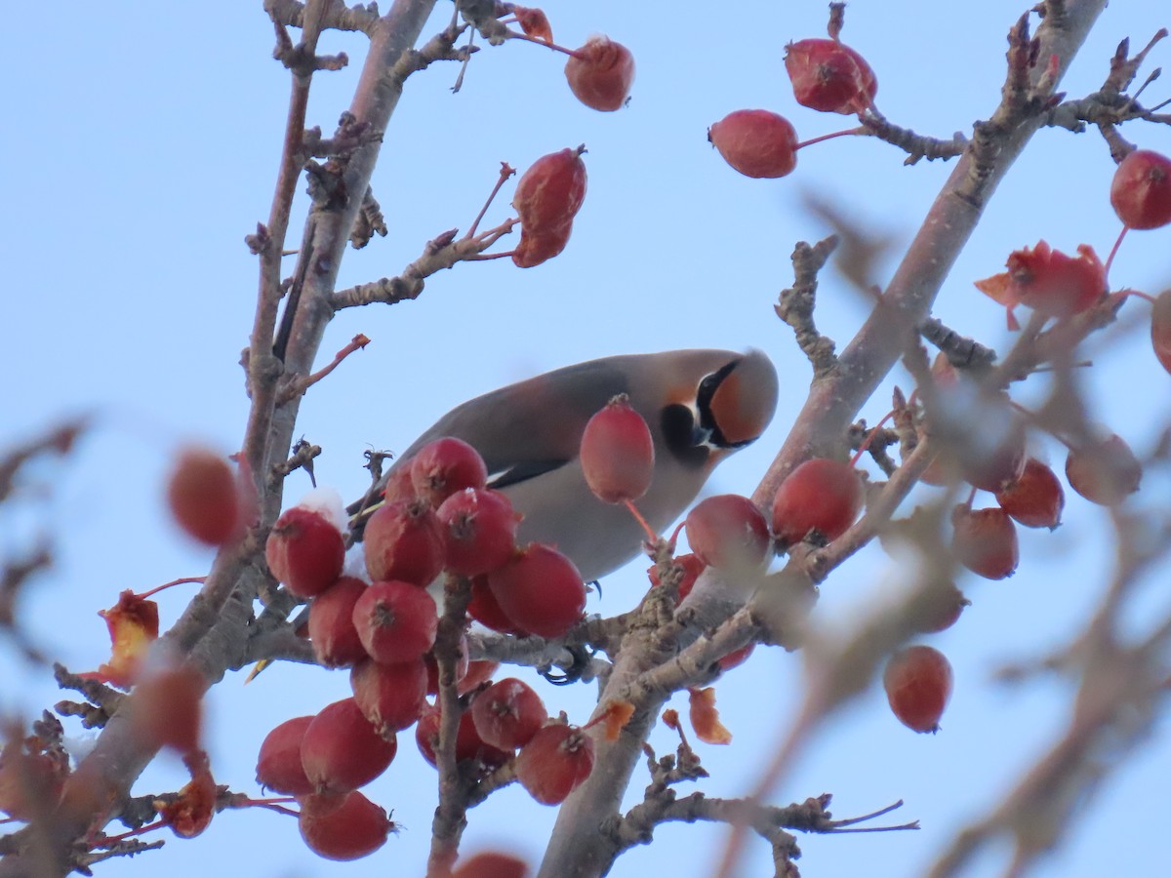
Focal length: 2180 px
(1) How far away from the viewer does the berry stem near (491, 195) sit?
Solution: About 67.7 cm.
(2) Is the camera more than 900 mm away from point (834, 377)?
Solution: No
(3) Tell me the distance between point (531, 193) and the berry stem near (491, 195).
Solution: Just about 1.6 cm.
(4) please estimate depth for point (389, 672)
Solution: Approximately 52.8 cm.
